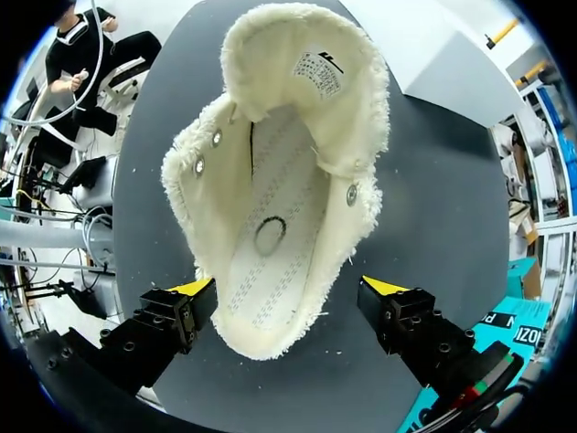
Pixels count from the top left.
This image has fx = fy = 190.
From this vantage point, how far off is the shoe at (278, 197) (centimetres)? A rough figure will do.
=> Approximately 16 cm.
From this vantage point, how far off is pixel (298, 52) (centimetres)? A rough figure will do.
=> Approximately 6 cm.
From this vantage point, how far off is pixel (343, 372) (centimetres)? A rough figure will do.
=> Approximately 15 cm.
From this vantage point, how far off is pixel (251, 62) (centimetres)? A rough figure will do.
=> Approximately 6 cm.
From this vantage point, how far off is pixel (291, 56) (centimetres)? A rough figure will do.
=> Approximately 7 cm.
